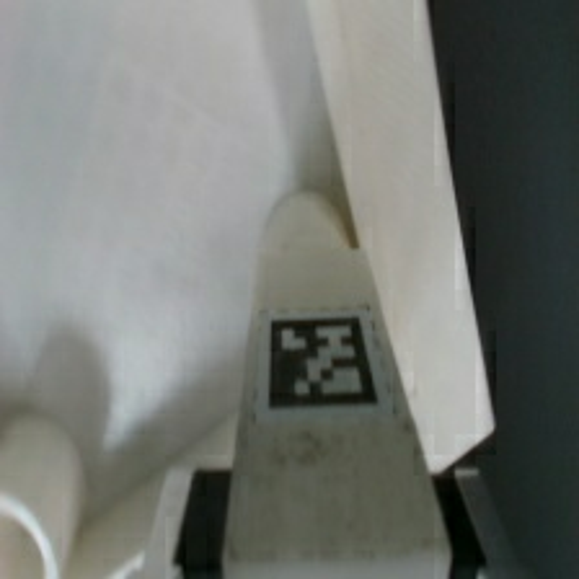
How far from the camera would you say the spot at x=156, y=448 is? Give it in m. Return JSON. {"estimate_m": 0.159}
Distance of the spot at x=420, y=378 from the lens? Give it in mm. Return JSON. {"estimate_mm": 126}
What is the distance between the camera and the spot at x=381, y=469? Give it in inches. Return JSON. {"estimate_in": 2.6}
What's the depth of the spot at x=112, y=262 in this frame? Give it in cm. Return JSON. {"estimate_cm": 14.2}
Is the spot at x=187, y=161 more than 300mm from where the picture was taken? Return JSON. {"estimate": false}
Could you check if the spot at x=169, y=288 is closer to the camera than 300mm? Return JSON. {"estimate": true}
